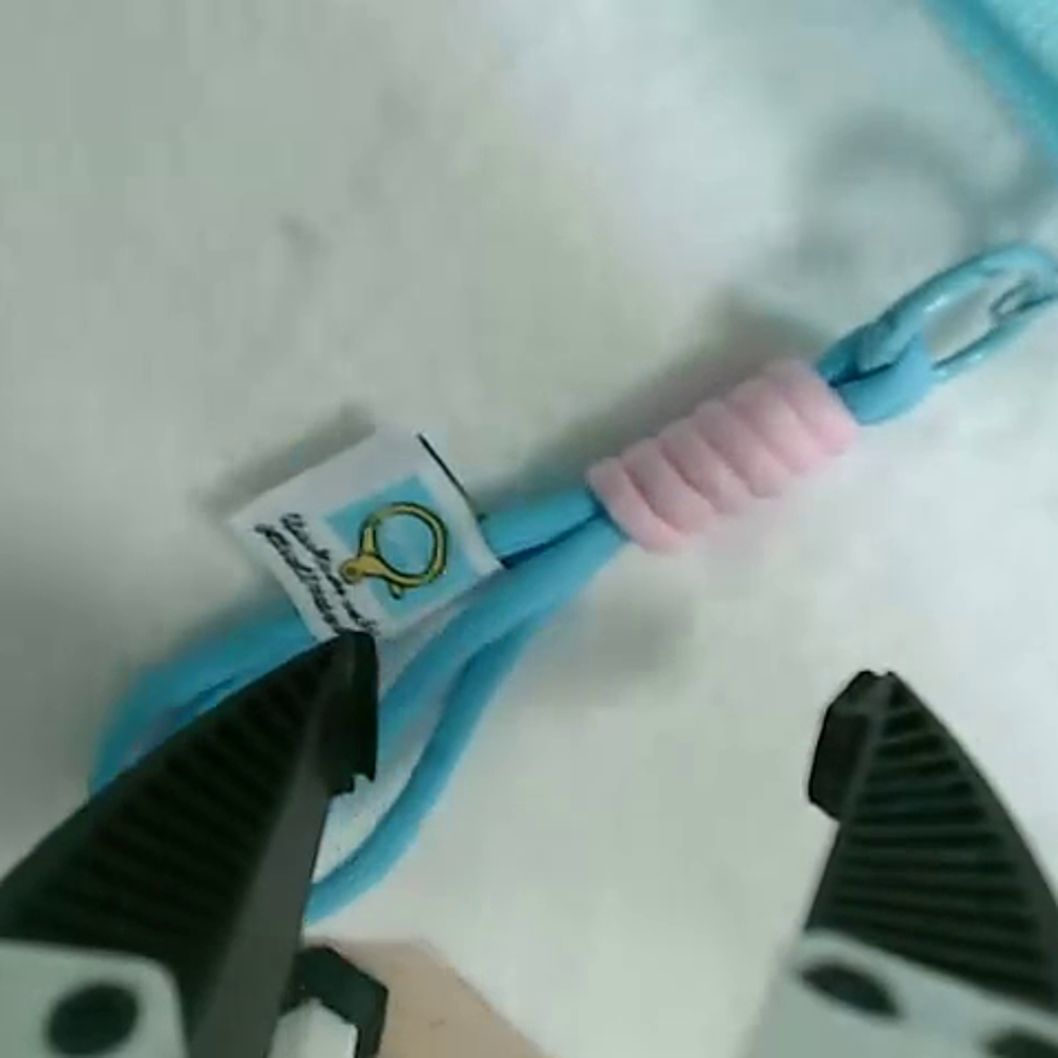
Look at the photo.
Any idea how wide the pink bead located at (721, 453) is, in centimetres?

Just about 1.6 cm.

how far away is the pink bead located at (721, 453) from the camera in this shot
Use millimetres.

141 mm or so.

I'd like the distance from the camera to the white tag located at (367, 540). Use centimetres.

Roughly 15.4 cm.

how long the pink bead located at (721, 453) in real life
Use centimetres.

around 3.4 cm

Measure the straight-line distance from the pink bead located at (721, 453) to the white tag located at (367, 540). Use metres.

Looks like 0.054 m.

